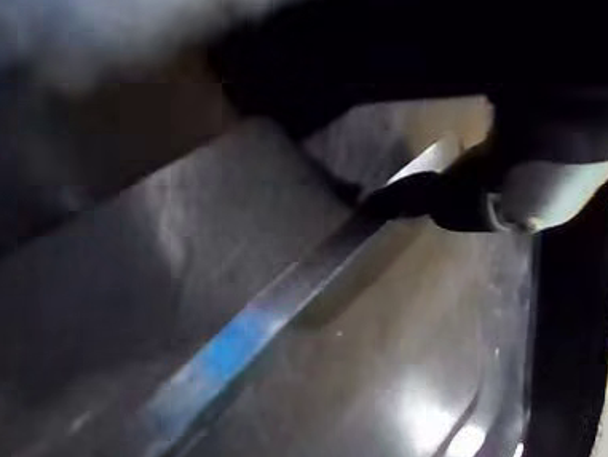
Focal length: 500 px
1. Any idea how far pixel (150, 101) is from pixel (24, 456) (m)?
0.047 m.
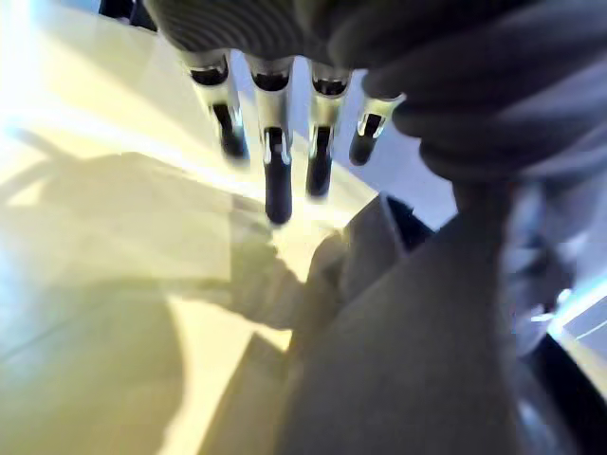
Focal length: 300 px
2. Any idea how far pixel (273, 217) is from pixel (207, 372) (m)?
0.083 m.
